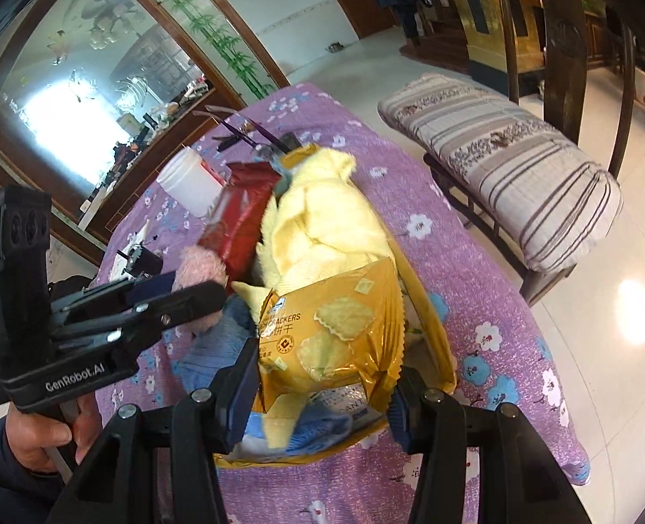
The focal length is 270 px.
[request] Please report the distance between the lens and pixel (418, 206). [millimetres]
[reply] 220
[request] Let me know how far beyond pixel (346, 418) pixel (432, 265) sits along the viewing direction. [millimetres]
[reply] 51
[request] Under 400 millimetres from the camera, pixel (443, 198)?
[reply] Yes
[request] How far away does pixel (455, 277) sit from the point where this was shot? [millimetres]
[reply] 172
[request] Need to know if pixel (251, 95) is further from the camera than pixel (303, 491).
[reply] Yes
